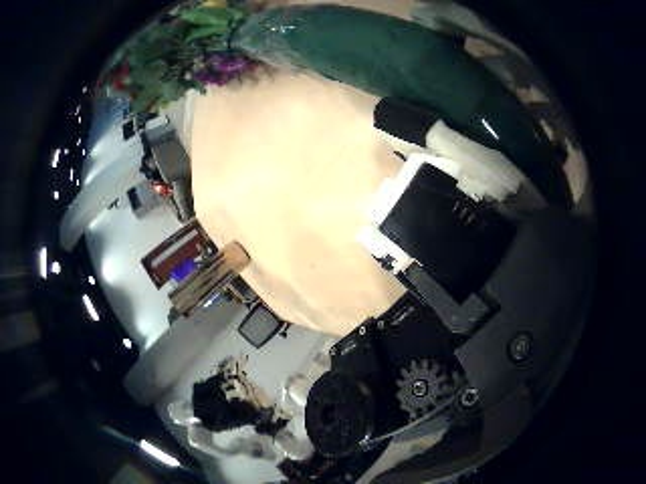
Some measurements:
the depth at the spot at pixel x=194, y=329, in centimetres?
Around 169.0 cm
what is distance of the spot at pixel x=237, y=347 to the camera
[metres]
Around 1.788 m
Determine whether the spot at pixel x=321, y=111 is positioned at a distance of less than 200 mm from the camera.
Yes
